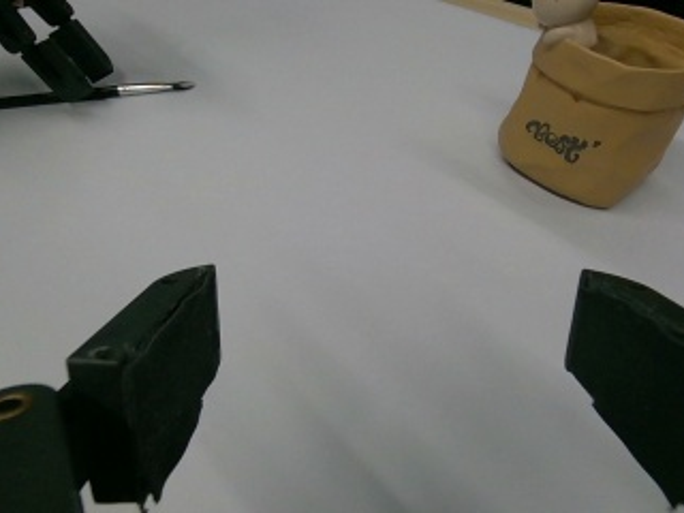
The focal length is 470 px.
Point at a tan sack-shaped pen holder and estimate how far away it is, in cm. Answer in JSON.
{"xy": [588, 127], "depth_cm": 21.8}
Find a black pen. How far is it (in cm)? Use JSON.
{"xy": [129, 90], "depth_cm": 35.1}
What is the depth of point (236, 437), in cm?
17.2
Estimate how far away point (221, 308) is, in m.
0.212
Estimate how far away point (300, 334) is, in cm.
20.0
